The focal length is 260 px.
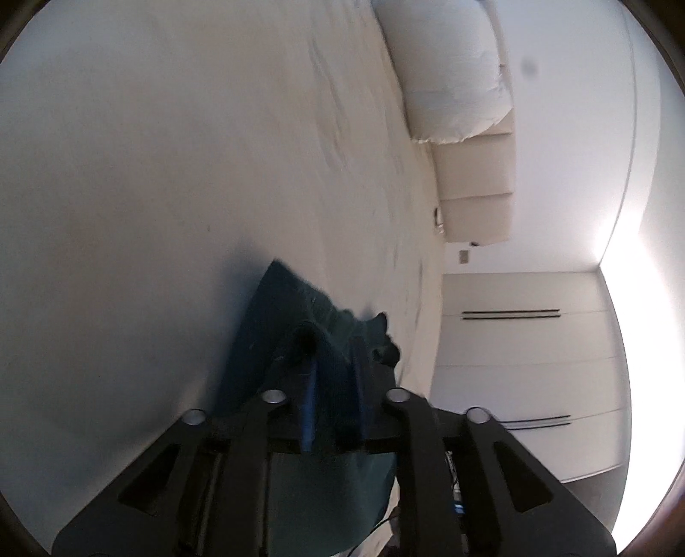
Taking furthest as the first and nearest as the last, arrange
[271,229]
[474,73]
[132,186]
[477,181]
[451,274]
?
[451,274] > [477,181] > [474,73] > [271,229] > [132,186]

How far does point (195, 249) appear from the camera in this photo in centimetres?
9.1

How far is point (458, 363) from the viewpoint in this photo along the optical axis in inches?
86.23

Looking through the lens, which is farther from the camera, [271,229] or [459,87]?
[459,87]

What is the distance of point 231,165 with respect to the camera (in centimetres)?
10.6

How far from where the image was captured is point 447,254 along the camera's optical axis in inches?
101.39

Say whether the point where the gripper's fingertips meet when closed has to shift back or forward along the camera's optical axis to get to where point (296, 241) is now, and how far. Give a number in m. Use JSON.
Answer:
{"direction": "forward", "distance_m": 0.033}

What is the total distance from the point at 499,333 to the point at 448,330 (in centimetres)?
53.9

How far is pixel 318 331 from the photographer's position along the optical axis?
0.380 feet

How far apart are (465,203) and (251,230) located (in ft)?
7.082

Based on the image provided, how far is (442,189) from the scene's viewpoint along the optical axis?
1836mm

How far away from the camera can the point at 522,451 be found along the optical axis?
1.71 inches

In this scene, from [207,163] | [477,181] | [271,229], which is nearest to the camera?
[207,163]

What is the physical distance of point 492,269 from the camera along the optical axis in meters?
2.549

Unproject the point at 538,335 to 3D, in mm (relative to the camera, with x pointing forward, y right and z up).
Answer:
(1991, 1959, -557)

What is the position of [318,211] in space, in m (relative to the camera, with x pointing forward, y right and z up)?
(0.191, -0.014, 0.049)

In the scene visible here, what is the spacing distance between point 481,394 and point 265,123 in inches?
99.09

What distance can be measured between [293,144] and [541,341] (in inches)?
109.22

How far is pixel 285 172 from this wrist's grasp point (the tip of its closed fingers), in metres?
0.105

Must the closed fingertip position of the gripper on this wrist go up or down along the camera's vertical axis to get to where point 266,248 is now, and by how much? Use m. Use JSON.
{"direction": "up", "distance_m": 0.050}

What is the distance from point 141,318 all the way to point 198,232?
0.040m

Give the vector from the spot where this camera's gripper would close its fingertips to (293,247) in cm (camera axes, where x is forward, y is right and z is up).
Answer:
(3.0, -2.6, 5.4)

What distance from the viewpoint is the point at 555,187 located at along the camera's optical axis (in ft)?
5.187

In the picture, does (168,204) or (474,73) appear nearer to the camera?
(168,204)

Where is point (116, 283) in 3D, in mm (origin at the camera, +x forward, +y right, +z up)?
(60, -67, -2)

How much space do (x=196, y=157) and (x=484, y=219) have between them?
2.361m

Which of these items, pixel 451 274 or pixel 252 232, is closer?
pixel 252 232
